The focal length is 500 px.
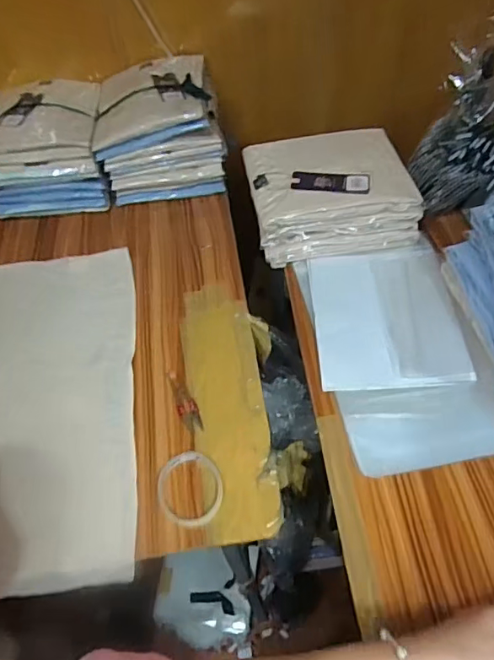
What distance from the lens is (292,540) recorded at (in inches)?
30.70

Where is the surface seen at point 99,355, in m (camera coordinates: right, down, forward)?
(-0.227, 0.040, 0.771)

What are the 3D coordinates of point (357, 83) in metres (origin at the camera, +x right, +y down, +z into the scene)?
(0.244, -0.548, 1.114)

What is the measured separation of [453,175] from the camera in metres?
0.806

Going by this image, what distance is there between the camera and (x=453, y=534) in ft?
1.844

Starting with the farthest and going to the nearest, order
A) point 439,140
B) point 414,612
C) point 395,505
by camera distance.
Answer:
1. point 439,140
2. point 395,505
3. point 414,612

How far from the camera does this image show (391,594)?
0.529m

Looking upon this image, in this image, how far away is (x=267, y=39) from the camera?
3.450 feet

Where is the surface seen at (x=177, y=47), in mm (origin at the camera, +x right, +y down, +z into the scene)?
(-142, -574, 1021)

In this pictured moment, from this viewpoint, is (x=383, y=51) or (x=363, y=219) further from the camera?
(x=383, y=51)

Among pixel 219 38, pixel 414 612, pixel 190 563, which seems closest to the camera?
pixel 414 612

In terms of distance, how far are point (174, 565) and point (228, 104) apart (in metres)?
1.146

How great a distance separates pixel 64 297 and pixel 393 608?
26.21 inches

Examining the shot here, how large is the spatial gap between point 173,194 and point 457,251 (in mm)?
559

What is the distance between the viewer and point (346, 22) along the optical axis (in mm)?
1033

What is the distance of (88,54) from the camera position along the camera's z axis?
3.461 feet

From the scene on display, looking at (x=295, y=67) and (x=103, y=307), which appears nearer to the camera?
(x=103, y=307)

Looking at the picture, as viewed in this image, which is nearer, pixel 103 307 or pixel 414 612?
pixel 414 612

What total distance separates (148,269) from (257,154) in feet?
0.921

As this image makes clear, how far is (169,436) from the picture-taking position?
0.669m

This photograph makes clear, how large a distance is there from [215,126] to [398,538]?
765 millimetres

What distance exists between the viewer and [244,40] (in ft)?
3.437

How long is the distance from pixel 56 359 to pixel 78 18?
2.349ft
